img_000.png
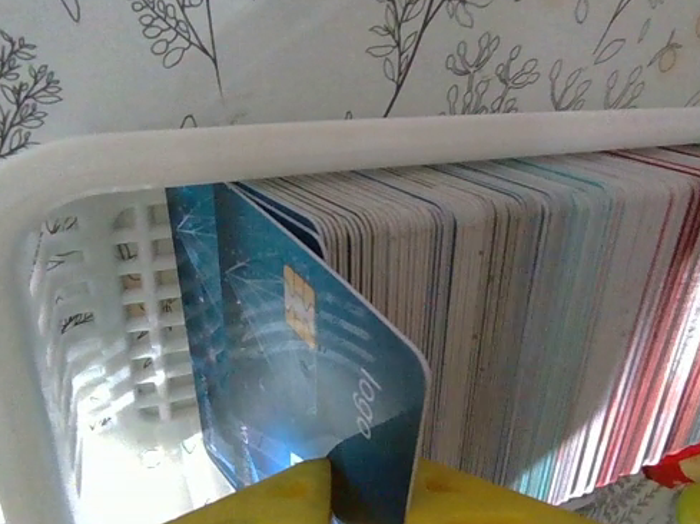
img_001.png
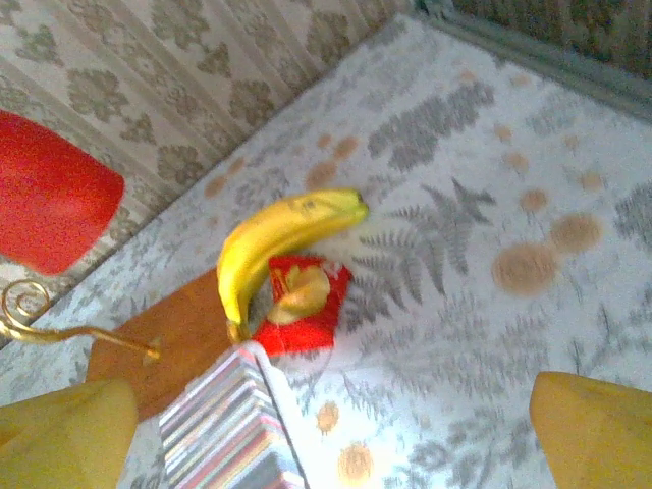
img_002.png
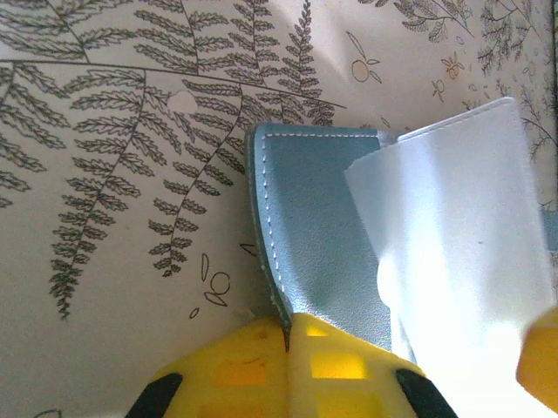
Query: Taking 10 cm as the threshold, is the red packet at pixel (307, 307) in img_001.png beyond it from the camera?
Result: Yes
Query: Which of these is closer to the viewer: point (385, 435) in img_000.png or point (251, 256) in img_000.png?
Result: Point (385, 435) in img_000.png is closest.
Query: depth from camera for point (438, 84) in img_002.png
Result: Around 14.9 cm.
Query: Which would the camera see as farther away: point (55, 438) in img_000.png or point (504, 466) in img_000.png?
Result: The farther one is point (504, 466) in img_000.png.
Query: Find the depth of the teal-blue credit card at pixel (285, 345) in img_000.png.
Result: Somewhere near 8.8 cm.
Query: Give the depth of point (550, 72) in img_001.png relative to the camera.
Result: Approximately 35.0 cm.
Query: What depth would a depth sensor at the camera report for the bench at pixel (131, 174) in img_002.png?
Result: About 7.7 cm from the camera.
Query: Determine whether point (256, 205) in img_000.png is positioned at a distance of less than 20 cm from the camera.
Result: Yes
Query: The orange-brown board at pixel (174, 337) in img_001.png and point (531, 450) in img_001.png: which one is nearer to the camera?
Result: Point (531, 450) in img_001.png sits closer.
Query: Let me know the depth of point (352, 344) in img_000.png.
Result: Roughly 7.0 cm.
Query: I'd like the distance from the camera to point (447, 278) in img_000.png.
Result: It's 8.8 cm away.
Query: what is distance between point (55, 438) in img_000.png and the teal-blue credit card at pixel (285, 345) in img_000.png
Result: Approximately 3.8 cm.
